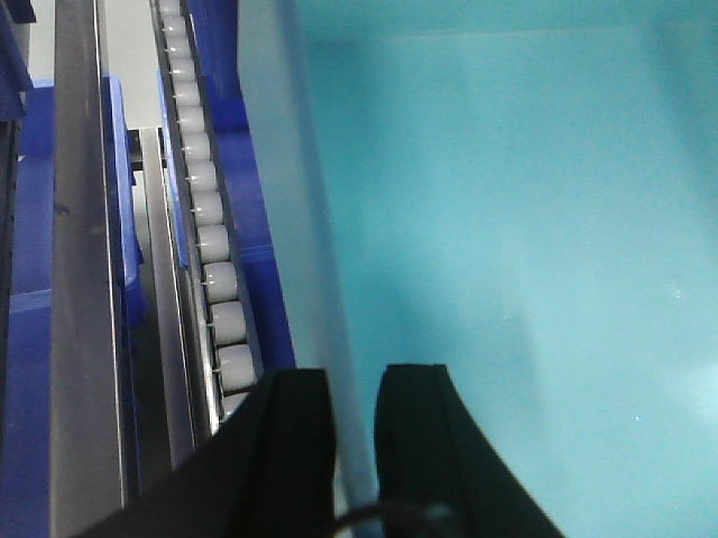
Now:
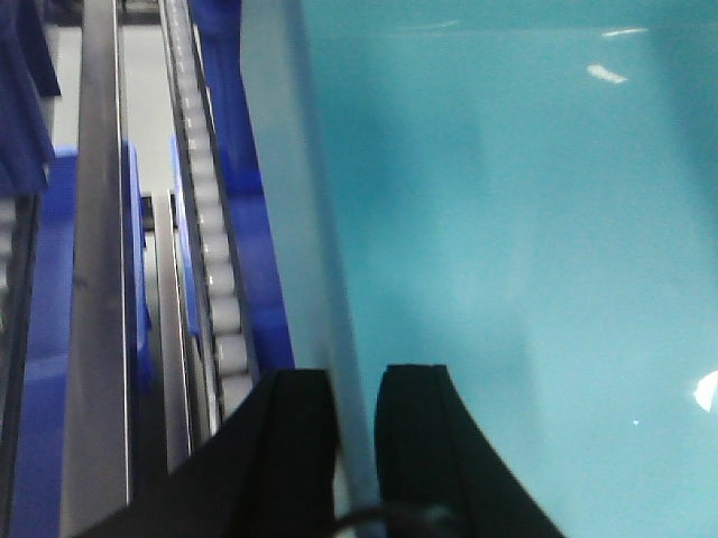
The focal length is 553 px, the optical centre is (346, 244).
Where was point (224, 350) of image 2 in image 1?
[214, 276]
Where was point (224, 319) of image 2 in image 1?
[212, 248]
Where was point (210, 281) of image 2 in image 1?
[197, 210]
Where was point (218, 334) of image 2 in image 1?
[206, 263]
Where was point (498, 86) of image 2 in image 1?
out of view
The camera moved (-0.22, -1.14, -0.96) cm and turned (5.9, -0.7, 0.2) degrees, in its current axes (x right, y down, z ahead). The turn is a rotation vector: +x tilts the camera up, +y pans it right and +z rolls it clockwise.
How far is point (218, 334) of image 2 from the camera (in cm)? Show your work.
Same point in image 1: (206, 263)
Lens distortion: small
Without the rotation = (206, 263) rotated by (-5.9, 0.7, -0.2) degrees = (212, 321)
Disparity in y = 321 − 334 = -13 px
Pixels from centre = 321 − 244 = 77 px
Depth = (focal length × move down − pixels from centre × move ahead) / disparity = (553 × (-1.14) − 77 × (-0.96)) / (-13) = (-630.42 − (-73.92)) / (-13) = -556.5 / (-13) = 42.8 cm
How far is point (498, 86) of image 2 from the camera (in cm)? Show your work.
Same point in image 1: out of view, so can't triangulate
Estimated depth ≈ 21.9 cm
